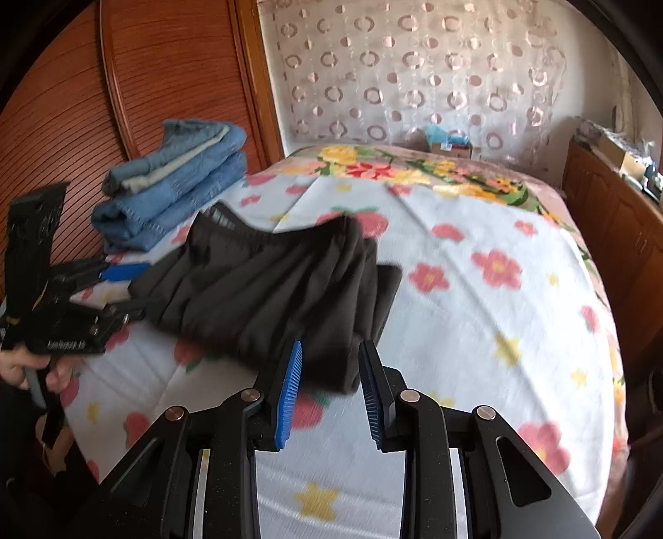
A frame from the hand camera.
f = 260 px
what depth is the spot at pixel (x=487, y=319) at 214 millimetres
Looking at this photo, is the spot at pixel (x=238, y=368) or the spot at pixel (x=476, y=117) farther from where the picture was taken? the spot at pixel (x=476, y=117)
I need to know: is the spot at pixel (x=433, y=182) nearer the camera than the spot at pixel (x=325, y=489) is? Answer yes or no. no
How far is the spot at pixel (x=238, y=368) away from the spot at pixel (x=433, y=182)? 1097 millimetres
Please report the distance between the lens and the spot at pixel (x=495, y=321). 211 millimetres
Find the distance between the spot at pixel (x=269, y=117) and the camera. 1890 millimetres
